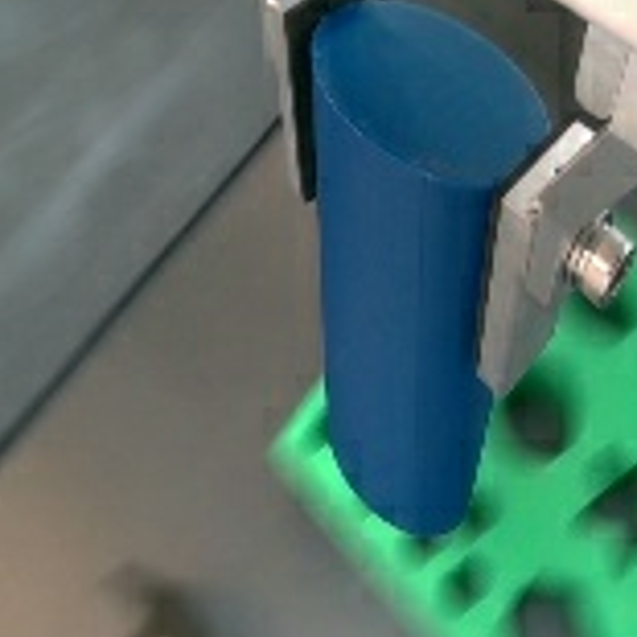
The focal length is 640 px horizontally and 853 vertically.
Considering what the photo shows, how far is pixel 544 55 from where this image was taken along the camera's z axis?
0.50 metres

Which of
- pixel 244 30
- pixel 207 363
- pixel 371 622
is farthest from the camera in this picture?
pixel 244 30

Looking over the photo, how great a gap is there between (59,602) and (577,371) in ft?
1.27

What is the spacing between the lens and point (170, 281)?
1.789 ft

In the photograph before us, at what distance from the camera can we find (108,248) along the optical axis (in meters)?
0.54

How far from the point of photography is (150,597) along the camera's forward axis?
16.28 inches

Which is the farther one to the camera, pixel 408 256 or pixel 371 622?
pixel 371 622

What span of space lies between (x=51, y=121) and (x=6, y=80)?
3.6 cm

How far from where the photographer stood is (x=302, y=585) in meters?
0.44

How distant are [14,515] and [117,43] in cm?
28.7

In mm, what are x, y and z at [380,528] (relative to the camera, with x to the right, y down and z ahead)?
(38, 97, 390)

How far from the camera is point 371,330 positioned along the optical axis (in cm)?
13.9

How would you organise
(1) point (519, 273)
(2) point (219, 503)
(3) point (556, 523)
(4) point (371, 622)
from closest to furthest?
(1) point (519, 273)
(3) point (556, 523)
(4) point (371, 622)
(2) point (219, 503)

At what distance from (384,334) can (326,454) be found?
0.28m

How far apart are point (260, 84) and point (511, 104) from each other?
45.7cm

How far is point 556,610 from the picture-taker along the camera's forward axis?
0.38 meters

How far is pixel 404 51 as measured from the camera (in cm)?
13.6

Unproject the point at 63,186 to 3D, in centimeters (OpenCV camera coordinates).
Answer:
(-19.6, -7.6, 52.4)

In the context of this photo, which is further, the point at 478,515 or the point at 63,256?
the point at 63,256

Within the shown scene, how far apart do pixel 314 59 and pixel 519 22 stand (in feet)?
1.43

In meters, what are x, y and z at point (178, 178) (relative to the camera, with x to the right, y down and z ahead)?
(-0.113, -0.085, 0.548)

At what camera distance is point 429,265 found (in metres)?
0.12
